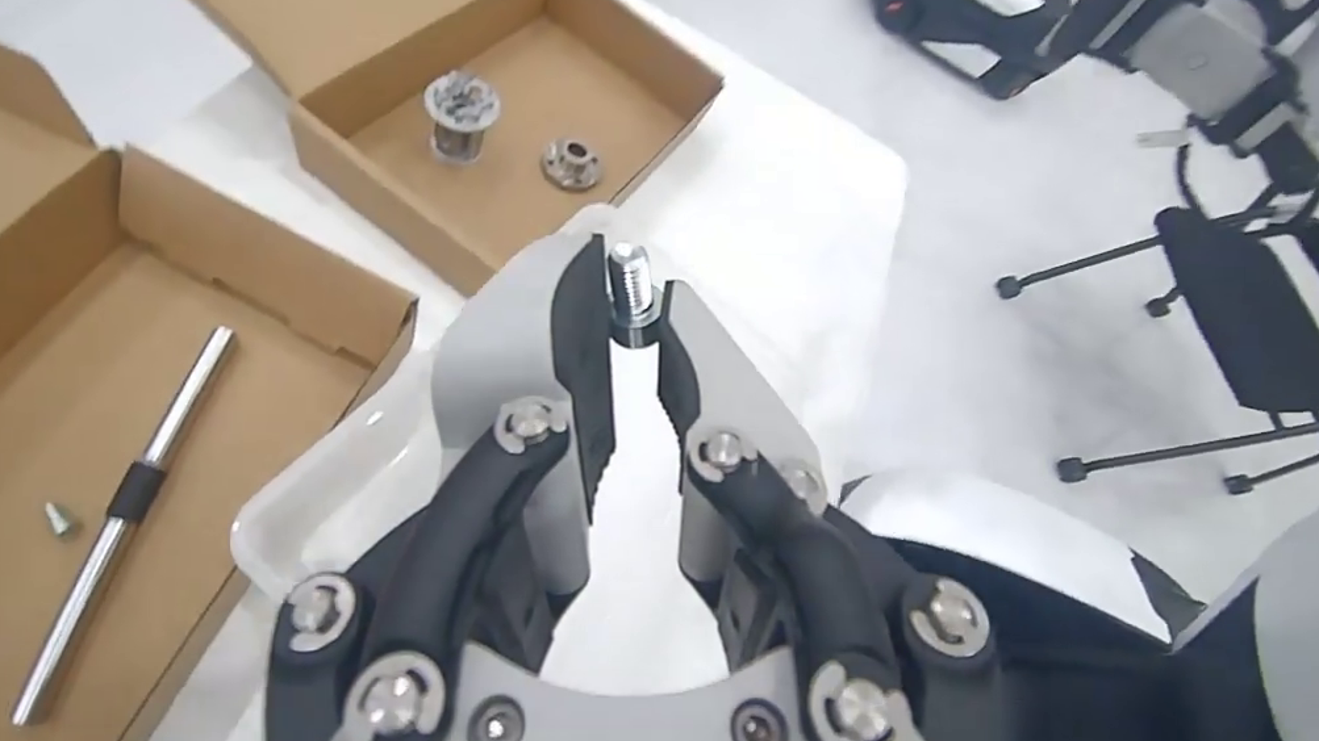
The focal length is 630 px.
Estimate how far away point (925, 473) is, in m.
0.872
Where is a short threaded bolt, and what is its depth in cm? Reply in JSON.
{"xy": [626, 269], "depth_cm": 13.1}
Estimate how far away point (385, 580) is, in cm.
7.8
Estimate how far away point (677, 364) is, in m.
0.117
